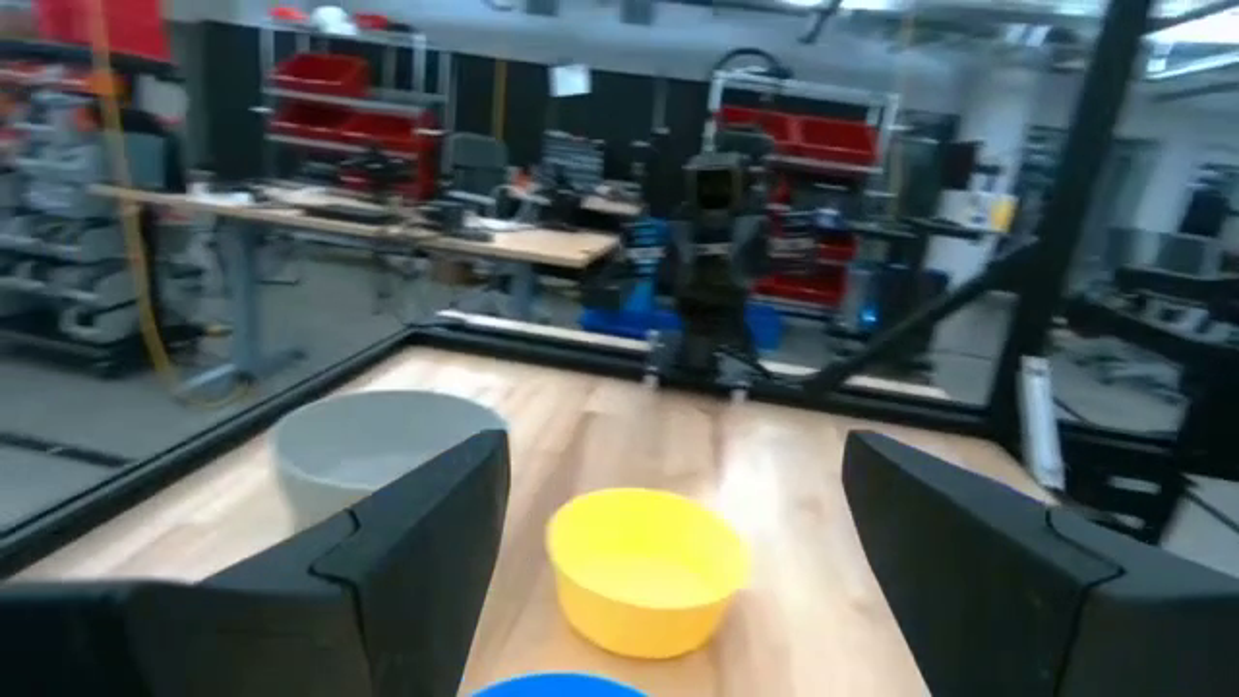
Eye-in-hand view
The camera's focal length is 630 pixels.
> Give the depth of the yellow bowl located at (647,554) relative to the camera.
419 millimetres.
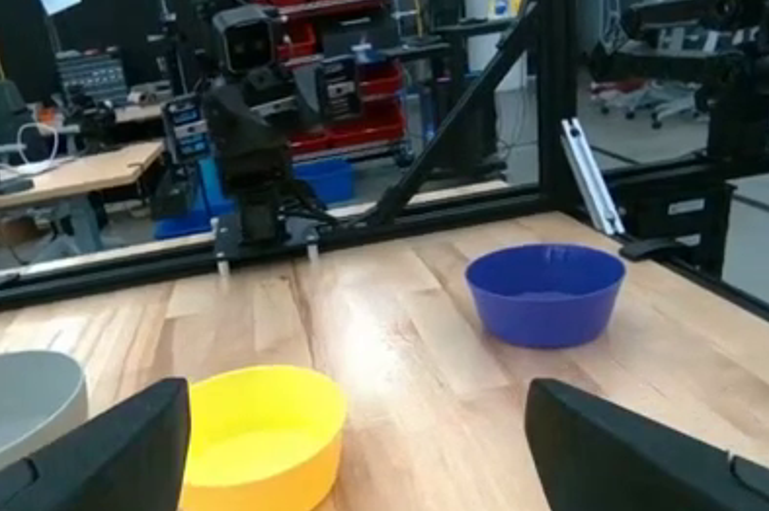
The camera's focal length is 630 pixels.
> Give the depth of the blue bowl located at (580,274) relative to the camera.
511 millimetres.
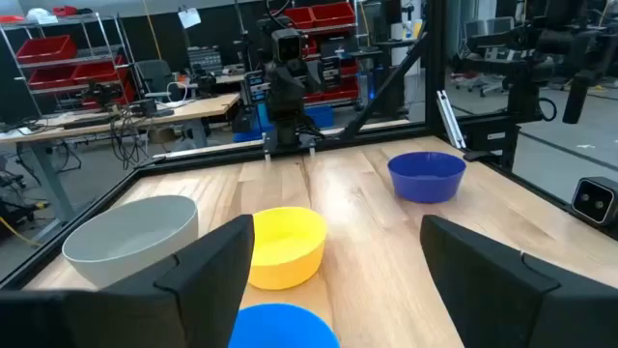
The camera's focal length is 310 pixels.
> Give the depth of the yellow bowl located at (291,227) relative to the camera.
414 millimetres.
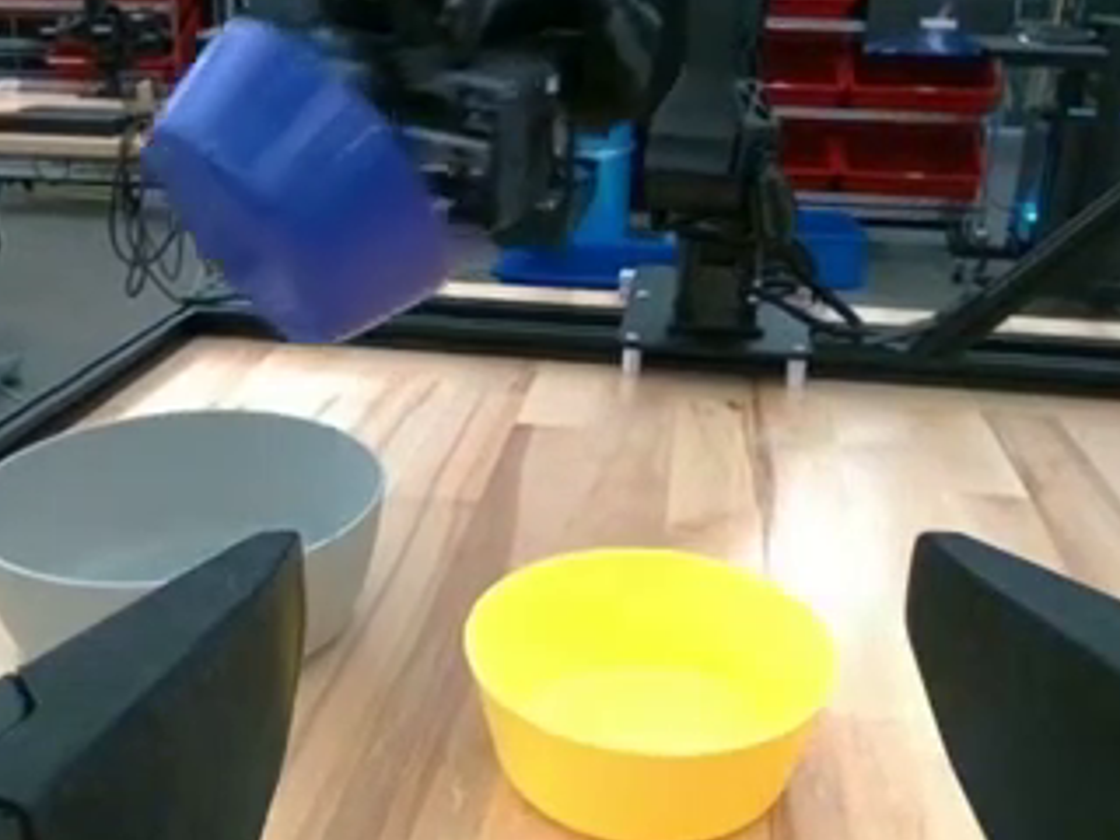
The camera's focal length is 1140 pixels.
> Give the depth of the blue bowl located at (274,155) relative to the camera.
347 millimetres.
